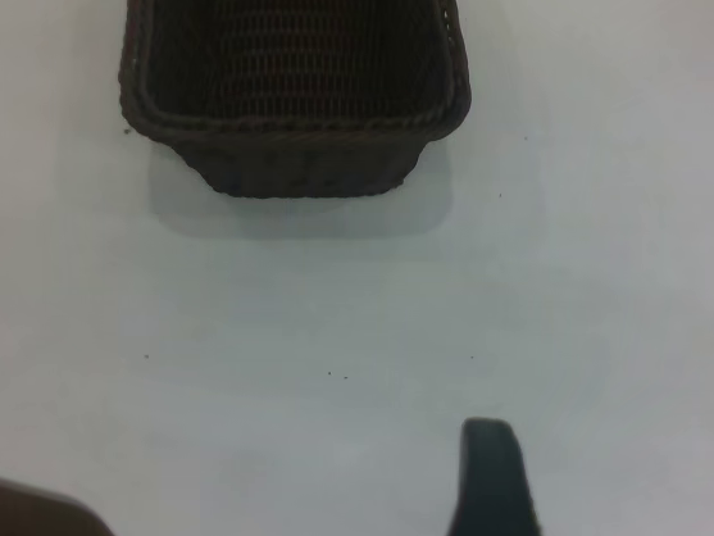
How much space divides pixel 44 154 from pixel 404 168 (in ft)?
0.784

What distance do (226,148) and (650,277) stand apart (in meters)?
0.288

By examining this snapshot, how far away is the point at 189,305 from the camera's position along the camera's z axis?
473 millimetres

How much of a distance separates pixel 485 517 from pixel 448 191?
0.451 m

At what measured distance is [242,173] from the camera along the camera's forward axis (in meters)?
0.458

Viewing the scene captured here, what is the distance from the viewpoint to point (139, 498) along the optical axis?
0.412 meters

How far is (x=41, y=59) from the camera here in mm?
561

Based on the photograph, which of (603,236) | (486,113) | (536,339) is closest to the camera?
(536,339)

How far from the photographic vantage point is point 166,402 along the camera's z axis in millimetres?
440

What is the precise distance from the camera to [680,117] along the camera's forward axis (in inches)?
23.29

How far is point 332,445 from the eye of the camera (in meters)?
0.435

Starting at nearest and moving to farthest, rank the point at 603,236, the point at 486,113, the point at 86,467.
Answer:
the point at 86,467
the point at 603,236
the point at 486,113

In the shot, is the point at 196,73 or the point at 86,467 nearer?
the point at 86,467

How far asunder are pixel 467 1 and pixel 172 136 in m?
0.334

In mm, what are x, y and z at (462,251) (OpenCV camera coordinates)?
(69, -11, 511)

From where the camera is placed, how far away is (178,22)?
1.620 ft

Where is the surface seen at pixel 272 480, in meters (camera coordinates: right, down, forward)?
(-0.046, 0.115, 0.422)

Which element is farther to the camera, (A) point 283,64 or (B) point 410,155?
(A) point 283,64

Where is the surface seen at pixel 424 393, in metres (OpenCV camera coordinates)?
(0.040, 0.074, 0.457)

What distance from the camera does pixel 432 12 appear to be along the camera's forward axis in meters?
0.456

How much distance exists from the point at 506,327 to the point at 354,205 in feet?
0.424

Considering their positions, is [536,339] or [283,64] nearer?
[536,339]

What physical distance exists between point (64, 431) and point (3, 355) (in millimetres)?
60
